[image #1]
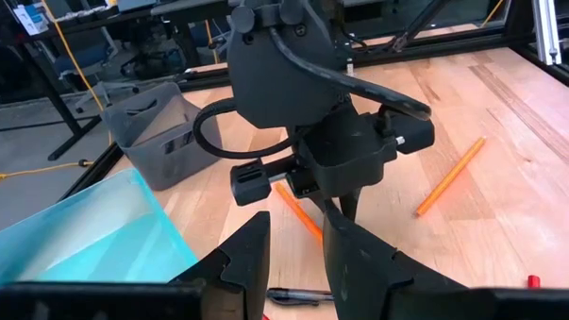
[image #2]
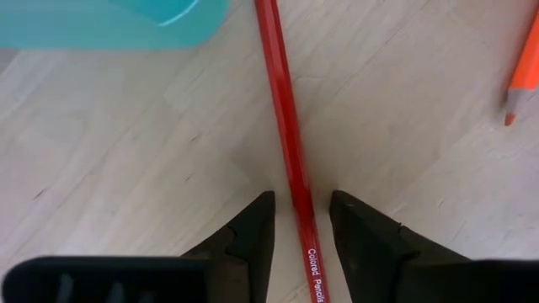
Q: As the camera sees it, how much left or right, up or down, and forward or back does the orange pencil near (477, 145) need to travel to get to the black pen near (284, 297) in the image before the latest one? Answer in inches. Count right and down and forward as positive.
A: -9.6, +5.6, -4.1
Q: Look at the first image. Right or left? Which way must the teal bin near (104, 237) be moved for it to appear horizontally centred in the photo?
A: right
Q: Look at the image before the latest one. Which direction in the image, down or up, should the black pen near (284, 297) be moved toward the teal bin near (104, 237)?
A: up
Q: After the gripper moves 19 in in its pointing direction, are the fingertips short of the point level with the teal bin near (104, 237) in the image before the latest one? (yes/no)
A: no
